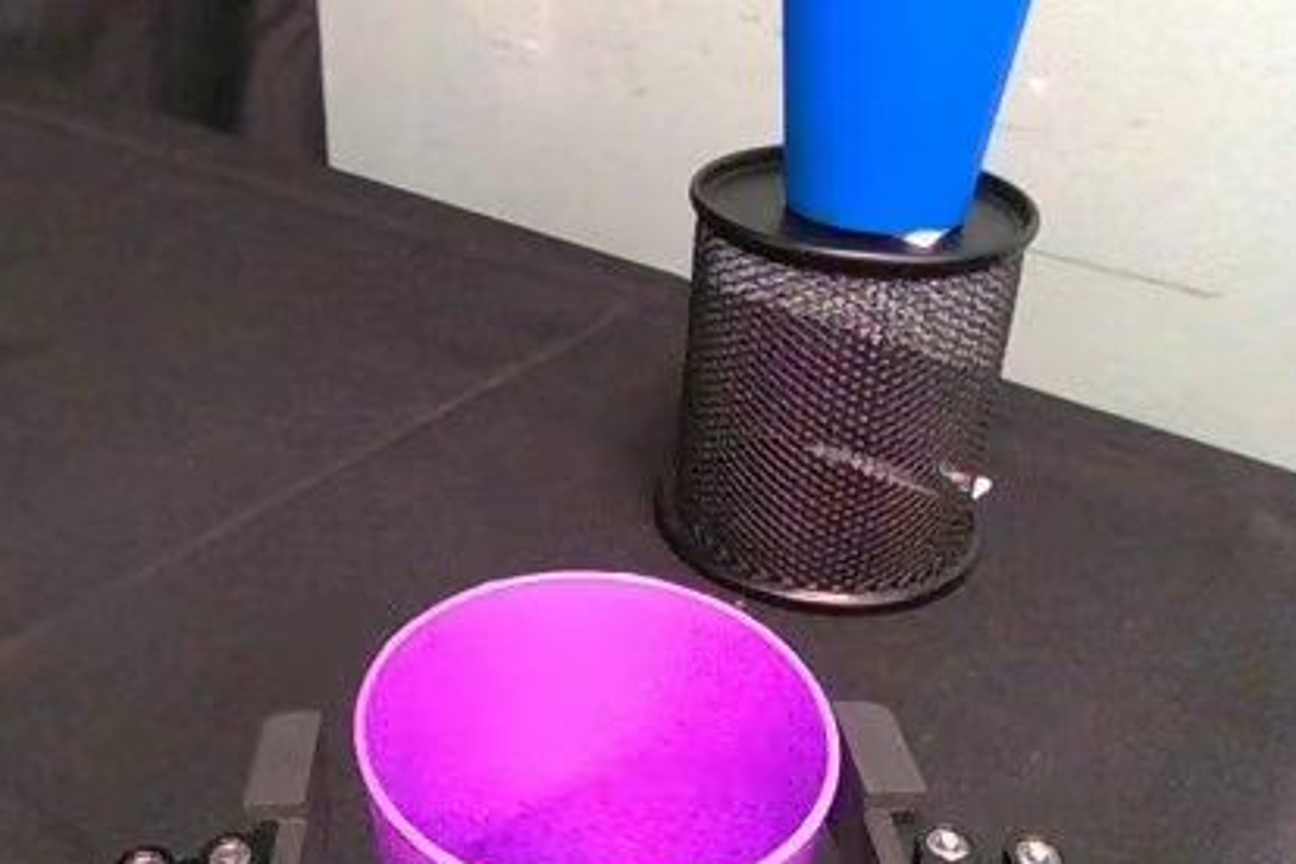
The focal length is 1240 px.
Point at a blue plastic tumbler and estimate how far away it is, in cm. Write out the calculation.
Position in the image: (918, 36)
Opposite edges: (784, 45), (1018, 45)
Span in the image = 1018 − 784 = 234 px
True span ≈ 5.1 cm
Depth = focal length × true span ÷ span in the image = 1240 × 5.1 ÷ 234 = 27.0 cm
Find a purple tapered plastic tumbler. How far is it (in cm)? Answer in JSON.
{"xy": [599, 849], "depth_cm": 20.7}
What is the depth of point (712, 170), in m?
0.328
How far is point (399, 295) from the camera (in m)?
0.498
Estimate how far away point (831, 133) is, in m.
0.284
